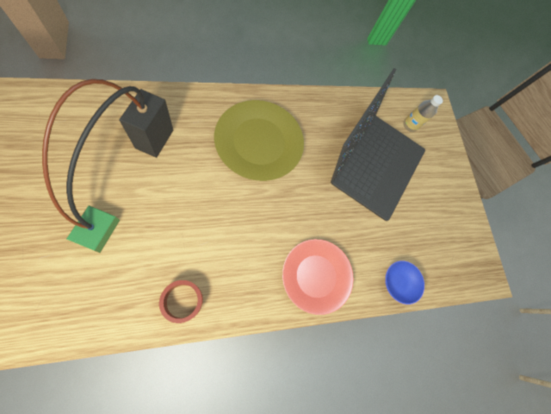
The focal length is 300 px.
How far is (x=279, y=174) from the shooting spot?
34.06 inches

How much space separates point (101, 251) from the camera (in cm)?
73.3

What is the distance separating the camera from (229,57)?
203.2 cm

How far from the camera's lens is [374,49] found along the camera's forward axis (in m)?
2.290

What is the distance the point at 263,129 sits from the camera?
913mm

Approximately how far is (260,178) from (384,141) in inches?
17.06

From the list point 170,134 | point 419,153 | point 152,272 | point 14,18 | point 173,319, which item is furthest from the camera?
point 14,18

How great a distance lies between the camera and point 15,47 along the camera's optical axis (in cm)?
178.2

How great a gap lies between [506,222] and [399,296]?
1726mm

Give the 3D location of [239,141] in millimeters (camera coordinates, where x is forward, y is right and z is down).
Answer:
(887, -106, -193)

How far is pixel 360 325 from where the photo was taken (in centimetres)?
165.2

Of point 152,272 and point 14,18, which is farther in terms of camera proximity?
point 14,18

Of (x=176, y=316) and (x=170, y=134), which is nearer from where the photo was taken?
(x=176, y=316)

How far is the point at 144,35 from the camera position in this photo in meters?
1.964

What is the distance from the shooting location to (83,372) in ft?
4.494

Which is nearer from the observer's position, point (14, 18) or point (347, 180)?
point (347, 180)

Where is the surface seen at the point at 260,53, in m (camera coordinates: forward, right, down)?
(2.089, -0.105, -1.075)

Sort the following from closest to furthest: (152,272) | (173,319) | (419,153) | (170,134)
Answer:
1. (173,319)
2. (152,272)
3. (170,134)
4. (419,153)

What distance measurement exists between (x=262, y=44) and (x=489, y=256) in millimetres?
1919

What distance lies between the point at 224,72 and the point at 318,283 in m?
1.677

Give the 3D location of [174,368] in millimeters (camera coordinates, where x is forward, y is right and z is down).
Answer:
(1436, -487, 776)

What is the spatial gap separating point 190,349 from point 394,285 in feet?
3.594

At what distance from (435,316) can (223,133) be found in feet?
5.351
